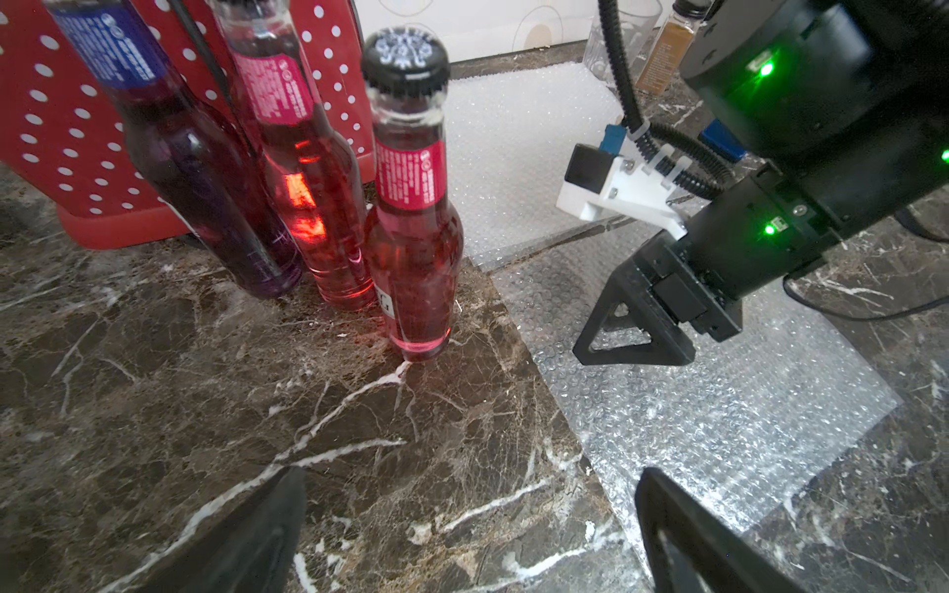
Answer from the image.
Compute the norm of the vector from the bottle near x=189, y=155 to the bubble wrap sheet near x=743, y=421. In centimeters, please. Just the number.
43.4

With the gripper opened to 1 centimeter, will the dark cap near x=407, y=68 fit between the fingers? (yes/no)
No.

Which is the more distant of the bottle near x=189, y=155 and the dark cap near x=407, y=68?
bottle

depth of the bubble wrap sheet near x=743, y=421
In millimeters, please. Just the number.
283

